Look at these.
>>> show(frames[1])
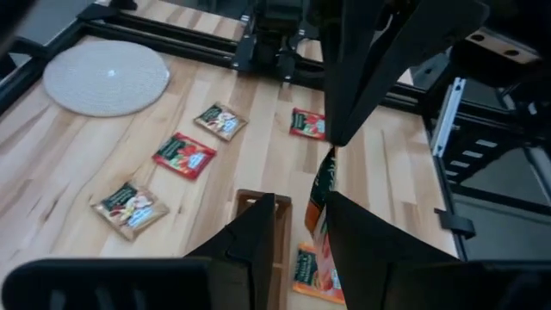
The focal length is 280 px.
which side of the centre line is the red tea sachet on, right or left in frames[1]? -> left
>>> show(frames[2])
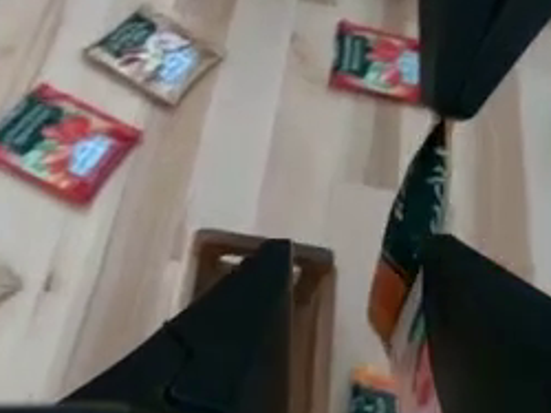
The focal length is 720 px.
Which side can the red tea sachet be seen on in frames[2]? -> left
